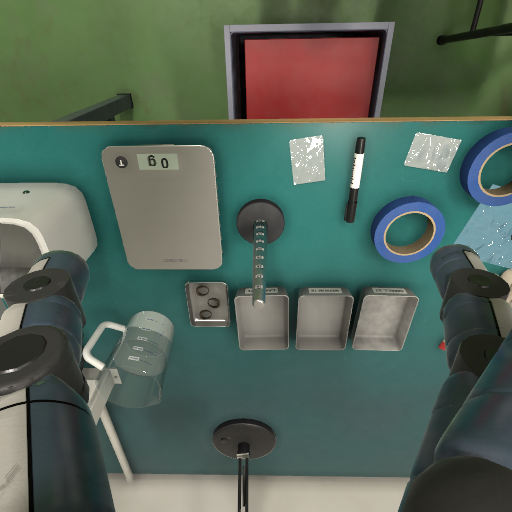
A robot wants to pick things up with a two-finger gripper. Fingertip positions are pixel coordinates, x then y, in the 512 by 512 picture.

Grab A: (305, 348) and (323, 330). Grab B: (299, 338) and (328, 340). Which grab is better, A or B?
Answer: A

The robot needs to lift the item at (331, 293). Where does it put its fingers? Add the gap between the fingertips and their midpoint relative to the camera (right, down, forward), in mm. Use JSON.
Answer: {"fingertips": [[331, 296], [332, 277]], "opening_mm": 45, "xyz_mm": [142, 59, 649]}

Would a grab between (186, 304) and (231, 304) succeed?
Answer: Yes

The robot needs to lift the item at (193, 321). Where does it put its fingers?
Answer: [[198, 301], [205, 330]]

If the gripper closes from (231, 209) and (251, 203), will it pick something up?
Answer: No

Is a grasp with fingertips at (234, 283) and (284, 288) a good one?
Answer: Yes

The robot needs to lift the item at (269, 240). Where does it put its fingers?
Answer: [[243, 287], [274, 288]]

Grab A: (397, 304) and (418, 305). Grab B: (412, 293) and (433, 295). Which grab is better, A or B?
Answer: A

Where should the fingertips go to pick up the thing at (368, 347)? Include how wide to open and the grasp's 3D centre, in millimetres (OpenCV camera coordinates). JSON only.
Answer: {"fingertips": [[391, 315], [422, 298]], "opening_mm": 67, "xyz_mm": [291, 99, 670]}

